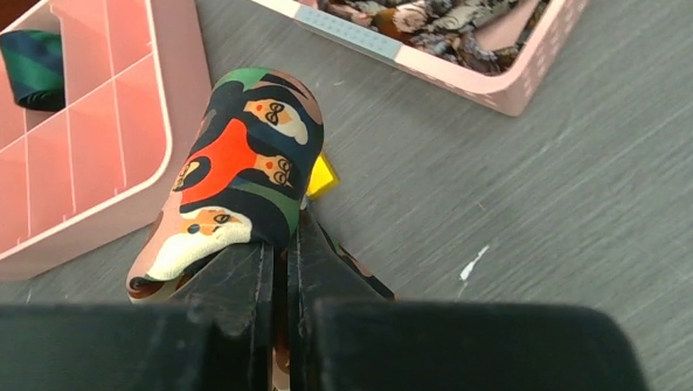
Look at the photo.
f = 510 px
Prompt: What depth would a depth sensor at the camera report for the spot at pixel [276, 169] (centimetres)? Just the number.
Response: 12.0

Prompt: What depth would a depth sensor at the camera report for the spot at pixel [482, 342] (centimetres)? Just the number.
Response: 3.5

Prompt: What depth would a depth sensor at the camera report for the spot at pixel [205, 57] (centimetres)? Just the number.
Response: 44.9

Prompt: What depth would a depth sensor at the camera report for the spot at pixel [679, 18] (centimetres)? Just the number.
Response: 30.8

Prompt: What depth would a depth sensor at the camera report for the spot at pixel [424, 35] (centimetres)? Just the number.
Response: 33.6

